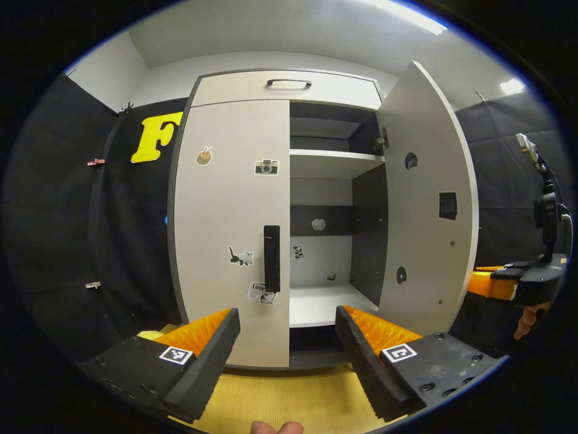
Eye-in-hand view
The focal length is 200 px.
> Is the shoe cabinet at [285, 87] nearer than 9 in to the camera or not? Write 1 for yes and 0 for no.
0
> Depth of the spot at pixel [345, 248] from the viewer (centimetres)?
Estimated at 72 cm.
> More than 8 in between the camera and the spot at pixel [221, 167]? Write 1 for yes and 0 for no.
1
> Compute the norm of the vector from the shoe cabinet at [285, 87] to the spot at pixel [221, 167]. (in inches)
They're about 12 in apart.
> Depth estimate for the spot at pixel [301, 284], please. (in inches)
Estimated at 28 in.
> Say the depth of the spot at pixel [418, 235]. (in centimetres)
I'd say 30 cm.
